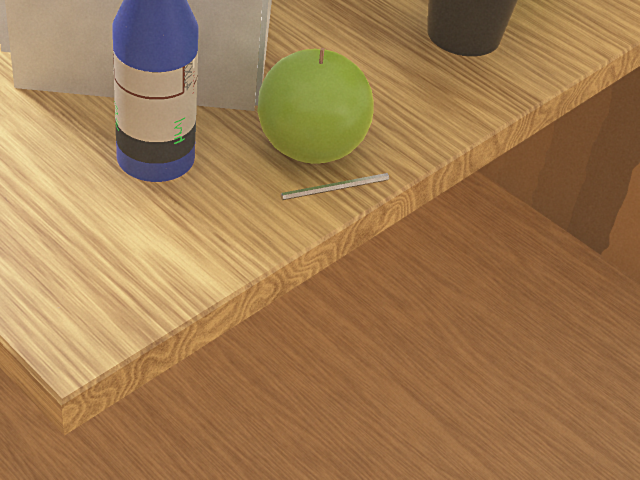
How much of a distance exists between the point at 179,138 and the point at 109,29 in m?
0.09

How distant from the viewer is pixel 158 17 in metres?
0.64

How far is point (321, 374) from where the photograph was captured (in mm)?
1693

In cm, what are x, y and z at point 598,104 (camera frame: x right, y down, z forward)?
(42.6, -20.7, 178.9)

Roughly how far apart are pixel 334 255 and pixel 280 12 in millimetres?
231

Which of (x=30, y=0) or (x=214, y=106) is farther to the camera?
(x=214, y=106)

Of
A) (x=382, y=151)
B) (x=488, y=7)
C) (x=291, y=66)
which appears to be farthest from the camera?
(x=488, y=7)

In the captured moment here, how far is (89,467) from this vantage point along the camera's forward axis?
60.78 inches

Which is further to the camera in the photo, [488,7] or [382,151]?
[488,7]

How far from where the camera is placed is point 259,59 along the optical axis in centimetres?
75.5

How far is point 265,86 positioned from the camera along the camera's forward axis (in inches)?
28.19

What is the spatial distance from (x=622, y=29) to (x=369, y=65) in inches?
8.23

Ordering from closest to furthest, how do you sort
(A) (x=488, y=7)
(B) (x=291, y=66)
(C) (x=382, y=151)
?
(B) (x=291, y=66), (C) (x=382, y=151), (A) (x=488, y=7)

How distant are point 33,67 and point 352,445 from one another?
968mm

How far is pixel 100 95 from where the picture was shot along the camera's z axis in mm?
771

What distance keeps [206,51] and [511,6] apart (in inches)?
8.88

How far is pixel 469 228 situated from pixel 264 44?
4.053ft

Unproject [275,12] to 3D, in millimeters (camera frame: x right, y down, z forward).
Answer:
(-33, -168, 861)

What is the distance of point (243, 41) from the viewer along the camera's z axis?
2.421ft

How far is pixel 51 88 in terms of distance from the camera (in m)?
0.77

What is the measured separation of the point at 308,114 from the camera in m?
0.70

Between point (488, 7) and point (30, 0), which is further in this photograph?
point (488, 7)

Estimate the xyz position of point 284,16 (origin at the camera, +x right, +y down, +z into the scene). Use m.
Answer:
(-0.026, -0.164, 0.858)
